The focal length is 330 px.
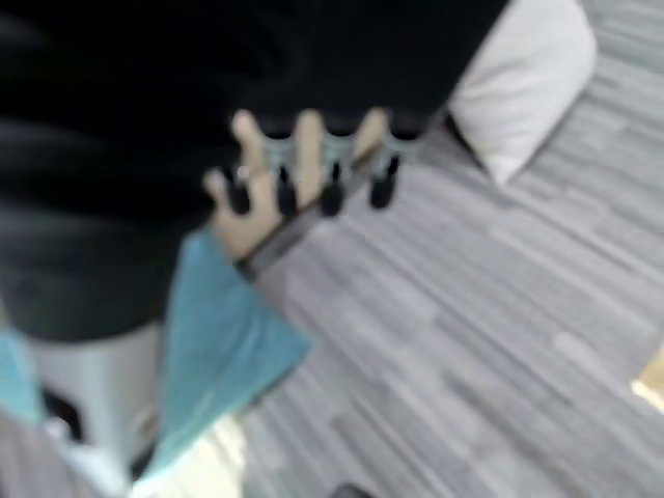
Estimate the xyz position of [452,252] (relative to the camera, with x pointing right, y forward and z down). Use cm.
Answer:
(26.1, 62.7, -2.3)

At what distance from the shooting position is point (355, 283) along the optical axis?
25.34 inches

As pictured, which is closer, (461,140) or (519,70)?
(519,70)

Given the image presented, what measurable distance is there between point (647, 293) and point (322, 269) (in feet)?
1.776

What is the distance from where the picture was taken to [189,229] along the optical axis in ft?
0.232

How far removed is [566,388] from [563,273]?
7.58 inches

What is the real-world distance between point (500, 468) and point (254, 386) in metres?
0.380

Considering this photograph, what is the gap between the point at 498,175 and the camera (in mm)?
663

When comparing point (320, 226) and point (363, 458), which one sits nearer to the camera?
point (363, 458)

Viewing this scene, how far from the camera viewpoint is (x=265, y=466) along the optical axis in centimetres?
53.6

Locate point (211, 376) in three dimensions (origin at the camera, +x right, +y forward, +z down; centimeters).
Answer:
(-15.1, 47.2, 16.0)

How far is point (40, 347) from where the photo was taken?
7.6cm

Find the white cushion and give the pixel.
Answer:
(523,83)

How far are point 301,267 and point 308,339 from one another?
15.8cm

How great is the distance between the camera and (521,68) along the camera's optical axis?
0.572 meters

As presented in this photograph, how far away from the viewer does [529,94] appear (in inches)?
23.26

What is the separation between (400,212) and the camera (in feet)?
2.278

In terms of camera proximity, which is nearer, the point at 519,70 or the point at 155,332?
the point at 155,332

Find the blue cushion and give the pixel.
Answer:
(218, 341)
